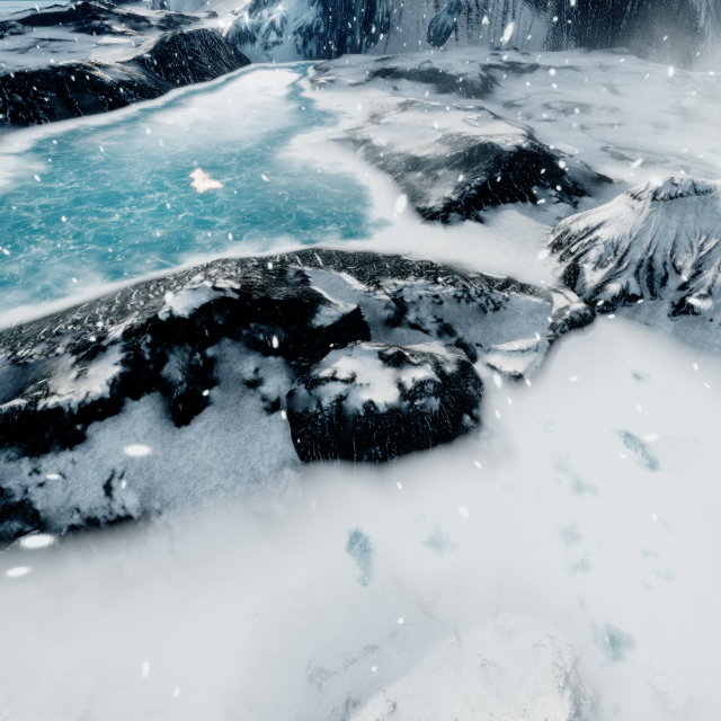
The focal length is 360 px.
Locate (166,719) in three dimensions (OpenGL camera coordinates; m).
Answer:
(-1.37, -2.53, -2.54)

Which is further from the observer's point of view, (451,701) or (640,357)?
(640,357)

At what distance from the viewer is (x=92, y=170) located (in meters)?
8.71

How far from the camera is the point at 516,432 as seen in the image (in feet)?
13.3

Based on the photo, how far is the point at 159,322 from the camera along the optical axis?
12.1ft

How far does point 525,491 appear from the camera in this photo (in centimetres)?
368

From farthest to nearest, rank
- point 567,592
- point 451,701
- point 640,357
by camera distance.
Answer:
point 640,357 > point 567,592 > point 451,701

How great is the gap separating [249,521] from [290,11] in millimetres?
22544

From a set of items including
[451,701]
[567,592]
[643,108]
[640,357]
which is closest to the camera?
[451,701]

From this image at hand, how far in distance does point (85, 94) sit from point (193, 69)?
4375 millimetres

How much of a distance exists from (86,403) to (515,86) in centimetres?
1685

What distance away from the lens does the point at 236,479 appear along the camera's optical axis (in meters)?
3.38

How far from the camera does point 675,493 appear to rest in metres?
3.65

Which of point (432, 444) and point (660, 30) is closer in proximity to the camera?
point (432, 444)

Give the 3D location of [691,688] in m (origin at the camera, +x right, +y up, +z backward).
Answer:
(2.42, -2.40, -2.64)

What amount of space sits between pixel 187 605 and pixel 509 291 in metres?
5.28

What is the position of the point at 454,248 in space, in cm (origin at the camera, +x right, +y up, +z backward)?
(165, 196, -631)

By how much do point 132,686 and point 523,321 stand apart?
5367mm

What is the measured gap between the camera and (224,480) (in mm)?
3365

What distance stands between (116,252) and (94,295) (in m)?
1.56

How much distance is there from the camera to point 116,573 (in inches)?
119

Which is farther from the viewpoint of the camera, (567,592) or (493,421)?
(493,421)

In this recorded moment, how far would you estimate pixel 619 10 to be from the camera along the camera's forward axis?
674 inches
